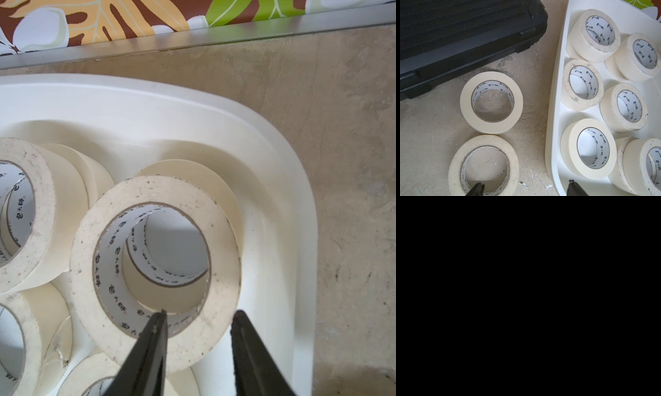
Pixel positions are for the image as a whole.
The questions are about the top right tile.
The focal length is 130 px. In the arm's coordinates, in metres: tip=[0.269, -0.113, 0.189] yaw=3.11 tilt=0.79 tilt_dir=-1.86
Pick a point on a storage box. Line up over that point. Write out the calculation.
Storage box: at (553, 130)
Where the gripper would land: (506, 170)
Offset right in the image: about 0.063 m
Offset up in the image: about 0.059 m
Image right, in the arm's axes = (cos(yaw), sin(yaw)) = (cos(3.11), sin(3.11)) = (-1.000, 0.032)
Image up, in the arm's axes = (-sin(yaw), cos(yaw)) = (-0.032, -1.000)
Move = offset right * image right + offset up * image up = 0.063 * (-1.000, 0.032) + 0.059 * (-0.032, -1.000) = (-0.065, -0.057) m
Target = tip + move = (0.269, -0.113) + (-0.065, -0.057) = (0.204, -0.170) m
Distance to move = sqrt((-0.065)^2 + (-0.057)^2) = 0.086 m
Lined up to begin with (within 0.02 m)? 0.086 >= 0.02, so no
